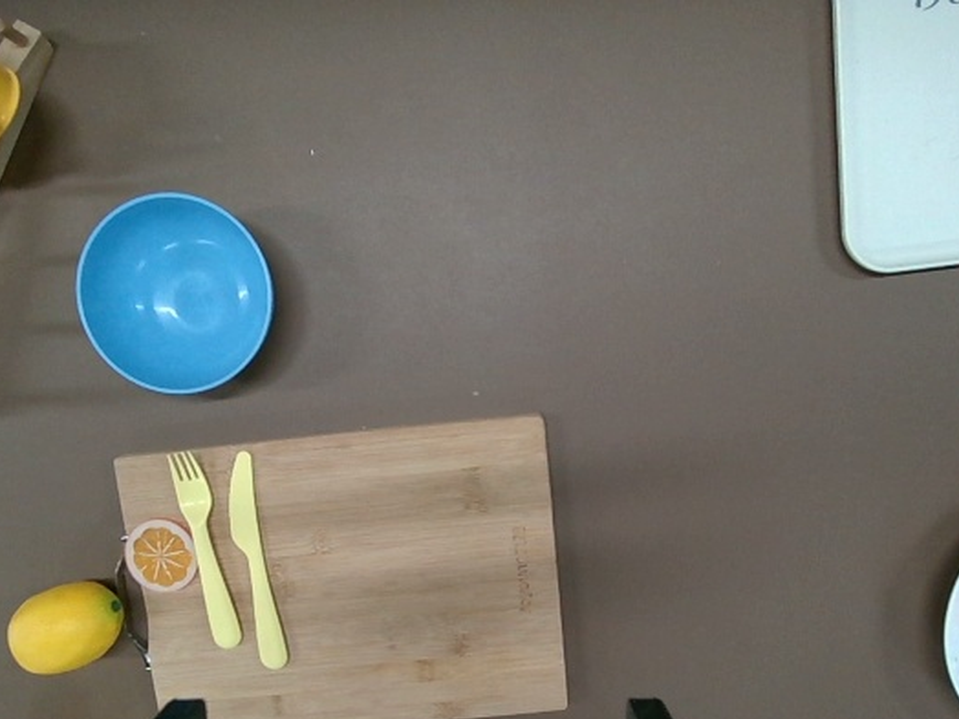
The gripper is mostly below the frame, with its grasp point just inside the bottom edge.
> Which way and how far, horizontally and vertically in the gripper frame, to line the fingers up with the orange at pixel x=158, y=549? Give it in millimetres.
left: 226 / down: 51
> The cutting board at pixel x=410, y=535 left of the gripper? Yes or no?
Yes.
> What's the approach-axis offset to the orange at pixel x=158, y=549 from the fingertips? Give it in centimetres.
37.8
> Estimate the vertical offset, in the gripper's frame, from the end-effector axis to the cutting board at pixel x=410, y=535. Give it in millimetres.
down: 39
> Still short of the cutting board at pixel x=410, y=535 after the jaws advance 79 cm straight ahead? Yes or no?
No.
